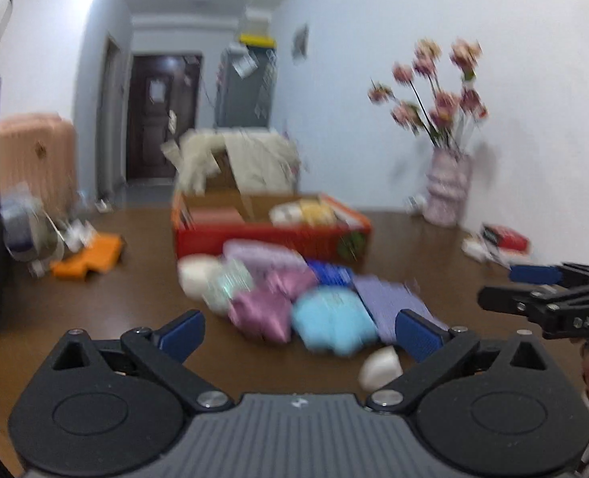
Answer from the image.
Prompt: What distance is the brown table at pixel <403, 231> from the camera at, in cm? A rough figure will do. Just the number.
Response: 74

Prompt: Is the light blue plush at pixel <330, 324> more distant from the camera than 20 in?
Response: no

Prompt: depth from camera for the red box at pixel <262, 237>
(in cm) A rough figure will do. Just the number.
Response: 45

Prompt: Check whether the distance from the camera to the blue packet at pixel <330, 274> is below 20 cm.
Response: no

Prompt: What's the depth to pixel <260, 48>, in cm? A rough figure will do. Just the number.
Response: 274

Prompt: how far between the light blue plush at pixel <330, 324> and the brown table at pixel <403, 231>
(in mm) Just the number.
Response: 515

